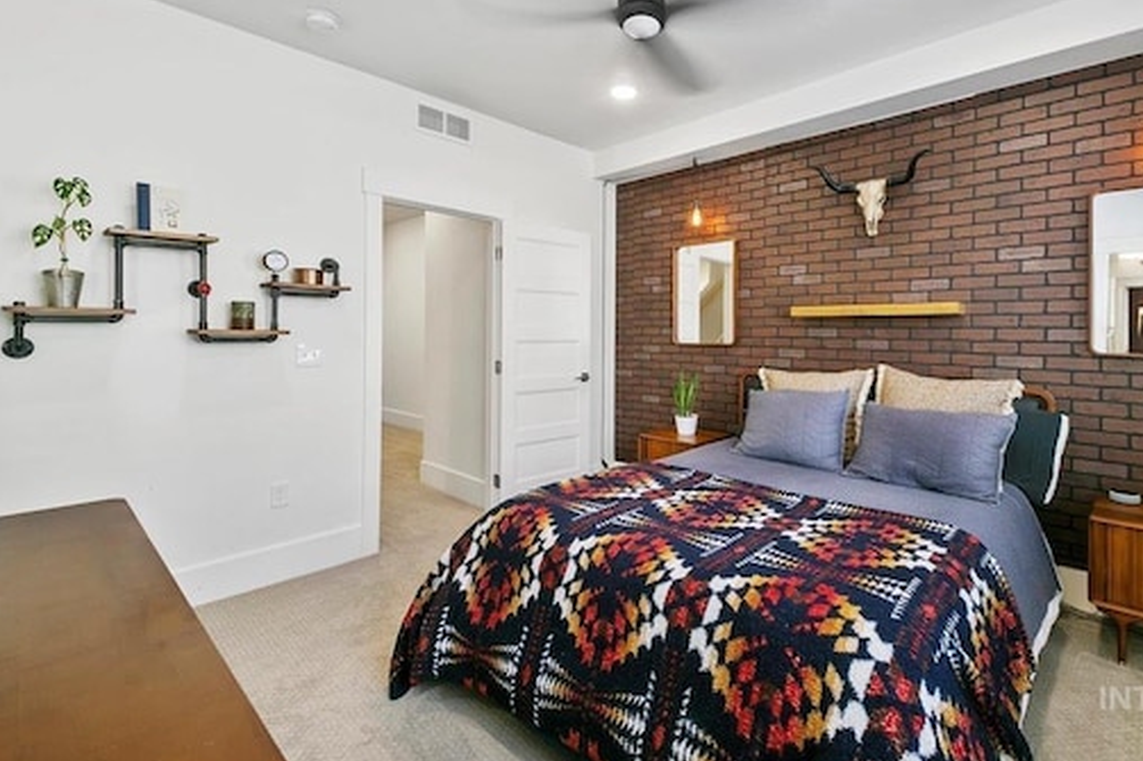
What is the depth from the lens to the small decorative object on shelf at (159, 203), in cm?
269.5
